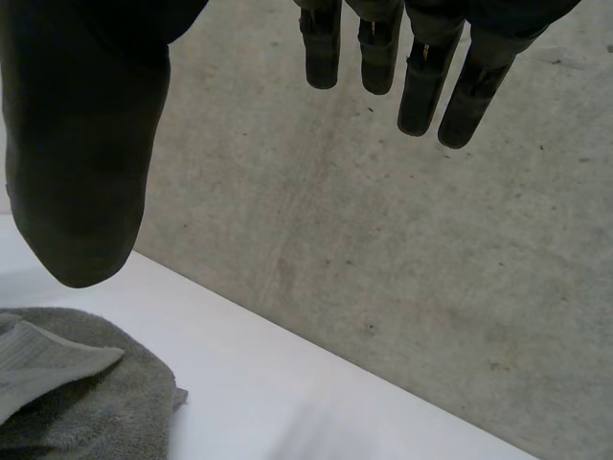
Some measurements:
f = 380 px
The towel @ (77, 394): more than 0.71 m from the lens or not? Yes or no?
no
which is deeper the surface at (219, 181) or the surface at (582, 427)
the surface at (219, 181)
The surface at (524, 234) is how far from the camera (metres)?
0.571 m
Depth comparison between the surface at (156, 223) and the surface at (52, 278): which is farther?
the surface at (156, 223)
